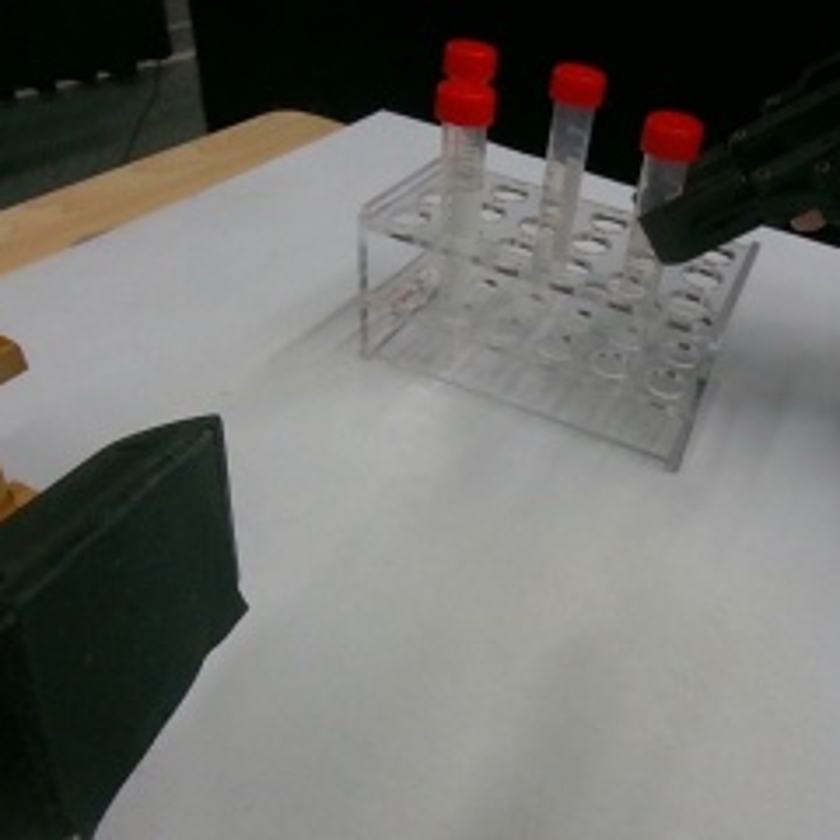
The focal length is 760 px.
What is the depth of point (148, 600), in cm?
7.1
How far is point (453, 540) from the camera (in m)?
0.279
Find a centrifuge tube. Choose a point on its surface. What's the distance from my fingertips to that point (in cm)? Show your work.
Where the fingertips would meet: at (586, 471), depth: about 11.4 cm
Centrifuge tube: at (575, 89), depth: about 30.3 cm
Ahead = object depth - fingertip depth = 30.3 - 11.4 = 18.9 cm
Right of the fingertips: about 1.2 cm
Down from the fingertips: about -14.0 cm
Straight-line distance = sqrt(ahead^2 + right^2 + down^2) = sqrt(18.9^2 + 1.2^2 + (-14.0)^2) = 23.6 cm
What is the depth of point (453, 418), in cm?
33.1
